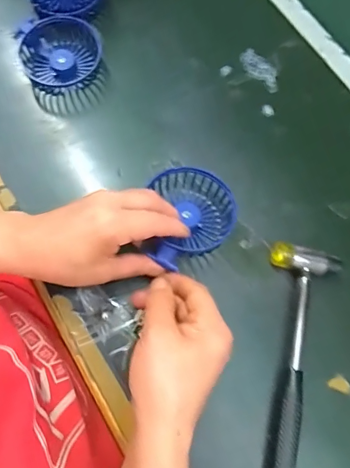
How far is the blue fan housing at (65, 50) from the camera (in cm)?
45.2
